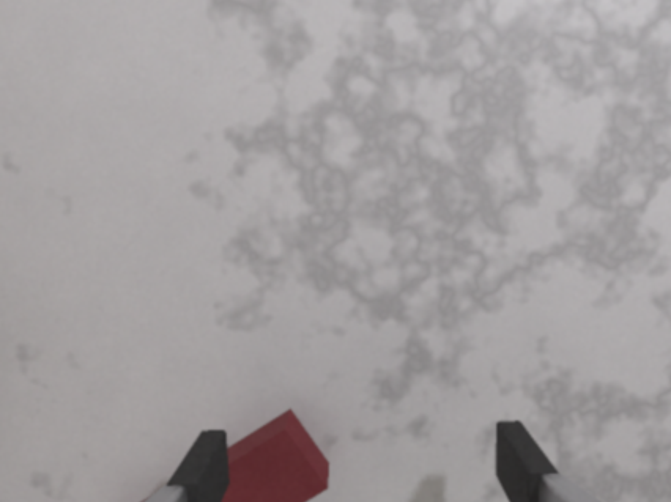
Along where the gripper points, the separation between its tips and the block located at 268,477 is 1.2 cm.
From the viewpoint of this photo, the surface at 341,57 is 18.1 cm away.
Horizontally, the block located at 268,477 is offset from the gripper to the left.
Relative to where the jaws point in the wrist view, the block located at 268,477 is 1.7 cm down.
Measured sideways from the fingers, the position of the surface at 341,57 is 0.8 cm left.
